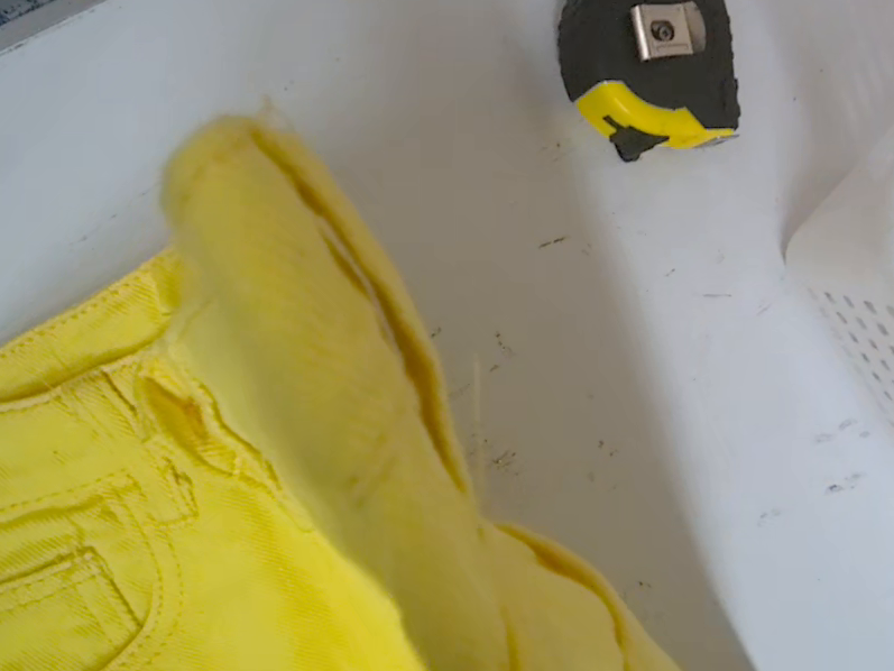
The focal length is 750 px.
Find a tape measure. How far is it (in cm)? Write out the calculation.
Location: (643, 24)
Opposite edges: (558, 45), (728, 22)
Apparent size = sqrt((728 - 558)**2 + (45 - 22)**2) = 172 px
Physical size ~ 7.0 cm
Distance = focal length * physical size / apparent size = 750 * 7.0 / 172 = 30.5 cm
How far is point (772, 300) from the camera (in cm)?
34.5
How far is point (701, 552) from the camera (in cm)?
33.4
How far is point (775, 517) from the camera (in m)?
0.35
